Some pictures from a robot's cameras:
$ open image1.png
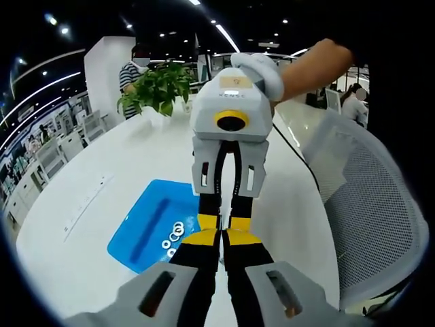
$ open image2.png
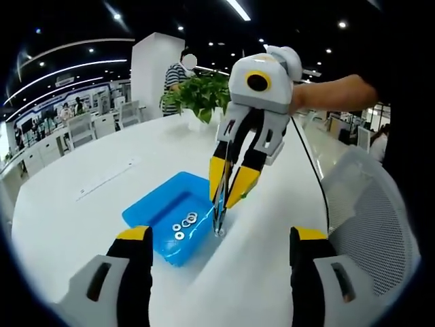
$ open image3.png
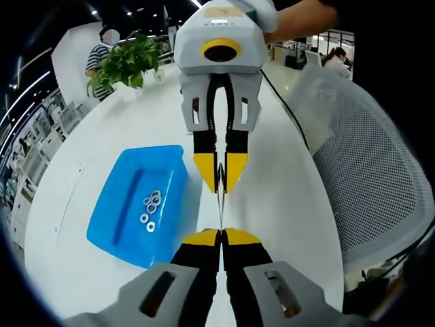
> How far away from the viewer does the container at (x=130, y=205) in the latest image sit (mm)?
198
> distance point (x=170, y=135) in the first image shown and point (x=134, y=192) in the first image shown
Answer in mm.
329
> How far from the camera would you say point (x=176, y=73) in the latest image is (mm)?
820
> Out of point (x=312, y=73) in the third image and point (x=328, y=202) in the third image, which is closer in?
point (x=328, y=202) in the third image
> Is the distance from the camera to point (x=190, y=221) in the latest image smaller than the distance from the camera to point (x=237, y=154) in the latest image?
no
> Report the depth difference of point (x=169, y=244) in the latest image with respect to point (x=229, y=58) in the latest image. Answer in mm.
65
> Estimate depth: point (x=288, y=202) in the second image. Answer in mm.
304
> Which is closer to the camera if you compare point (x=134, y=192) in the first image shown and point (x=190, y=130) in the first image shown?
point (x=134, y=192) in the first image shown
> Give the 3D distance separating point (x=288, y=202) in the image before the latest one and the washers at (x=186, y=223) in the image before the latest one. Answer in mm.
233
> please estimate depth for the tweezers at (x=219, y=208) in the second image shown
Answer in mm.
151
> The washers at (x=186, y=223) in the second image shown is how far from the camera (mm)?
243
